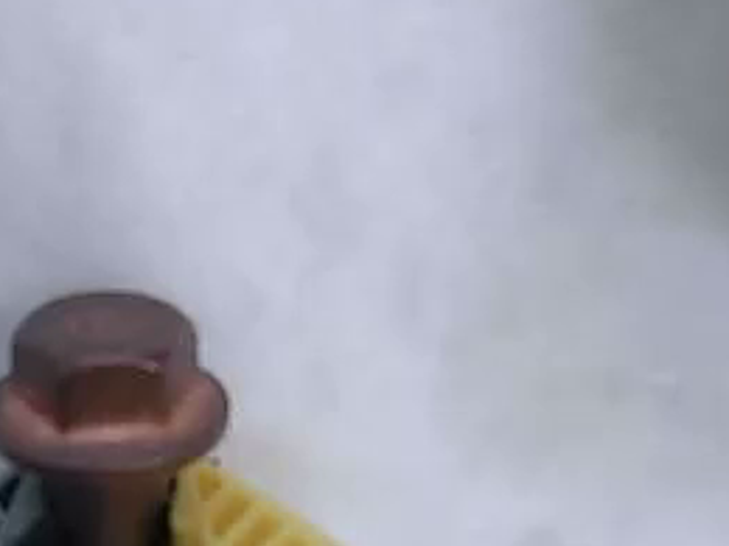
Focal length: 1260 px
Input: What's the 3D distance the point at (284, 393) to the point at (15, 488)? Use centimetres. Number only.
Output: 2.9
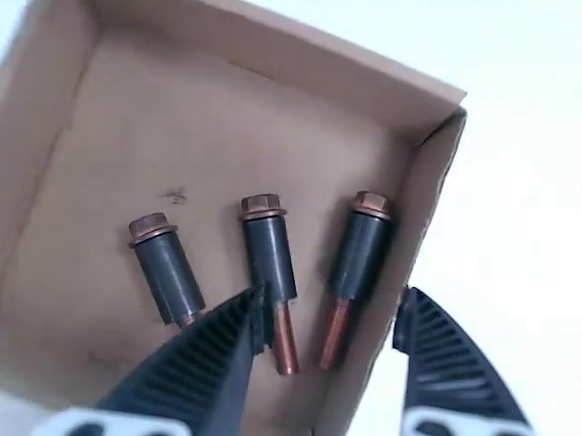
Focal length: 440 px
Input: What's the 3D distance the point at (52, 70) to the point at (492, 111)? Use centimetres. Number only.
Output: 18.6
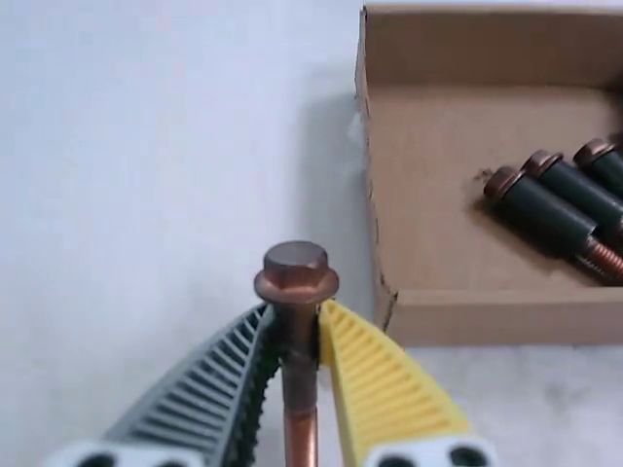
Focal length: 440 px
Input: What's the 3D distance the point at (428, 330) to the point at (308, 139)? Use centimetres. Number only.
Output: 11.7
